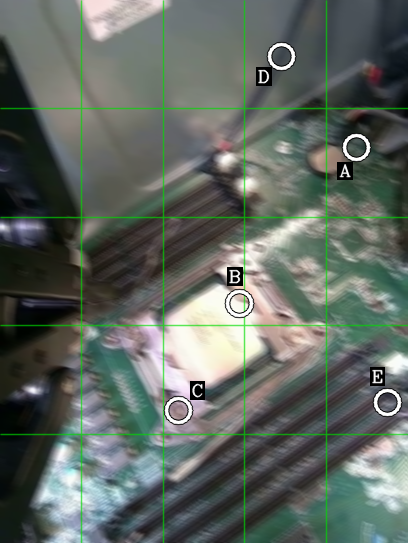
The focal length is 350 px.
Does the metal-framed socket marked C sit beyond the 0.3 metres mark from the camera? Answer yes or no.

no

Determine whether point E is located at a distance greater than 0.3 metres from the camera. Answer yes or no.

no

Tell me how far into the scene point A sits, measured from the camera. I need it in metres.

About 0.212 metres from the camera.

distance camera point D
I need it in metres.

It's 0.174 metres away.

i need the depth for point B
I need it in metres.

It's roughly 0.181 metres from the lens.

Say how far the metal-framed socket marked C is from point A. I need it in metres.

approx 0.184 metres

